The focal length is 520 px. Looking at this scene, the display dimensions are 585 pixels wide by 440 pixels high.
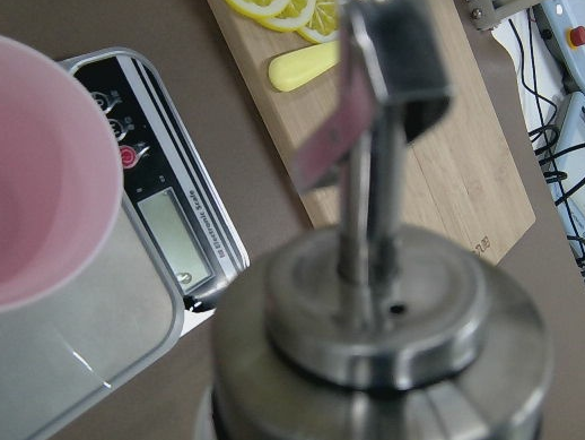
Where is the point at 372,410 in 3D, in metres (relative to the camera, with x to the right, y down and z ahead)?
(0.016, 0.039, 0.107)

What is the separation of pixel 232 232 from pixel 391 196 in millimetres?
198

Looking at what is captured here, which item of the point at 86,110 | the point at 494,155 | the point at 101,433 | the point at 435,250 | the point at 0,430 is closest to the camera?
the point at 435,250

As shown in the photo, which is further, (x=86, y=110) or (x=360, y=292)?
(x=86, y=110)

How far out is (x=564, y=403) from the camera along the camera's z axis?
531mm

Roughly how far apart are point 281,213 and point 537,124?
1.823 feet

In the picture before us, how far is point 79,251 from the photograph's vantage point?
0.158m

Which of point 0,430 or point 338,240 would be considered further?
point 0,430

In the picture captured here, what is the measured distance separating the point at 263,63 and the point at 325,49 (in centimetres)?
5.0

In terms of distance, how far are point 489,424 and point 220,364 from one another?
61mm

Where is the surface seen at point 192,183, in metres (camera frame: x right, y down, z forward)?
(-0.055, -0.020, 0.287)

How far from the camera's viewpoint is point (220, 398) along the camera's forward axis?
0.124m

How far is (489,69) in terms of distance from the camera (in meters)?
0.505

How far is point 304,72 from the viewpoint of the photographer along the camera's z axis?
339mm

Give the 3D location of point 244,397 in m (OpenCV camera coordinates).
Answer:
(-0.011, 0.039, 0.115)

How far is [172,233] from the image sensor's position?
0.907ft

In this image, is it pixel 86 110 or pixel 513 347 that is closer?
pixel 513 347

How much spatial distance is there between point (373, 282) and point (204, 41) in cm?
25.1

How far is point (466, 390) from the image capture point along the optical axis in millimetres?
110

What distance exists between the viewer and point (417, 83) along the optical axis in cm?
9.5

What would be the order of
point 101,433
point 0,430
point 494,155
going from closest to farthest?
point 0,430
point 101,433
point 494,155

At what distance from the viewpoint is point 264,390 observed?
0.114 metres

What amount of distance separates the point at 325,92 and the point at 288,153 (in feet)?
0.176
